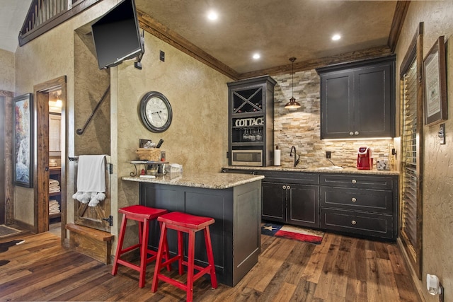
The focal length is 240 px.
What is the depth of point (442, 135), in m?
1.43
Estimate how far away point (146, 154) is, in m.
2.68
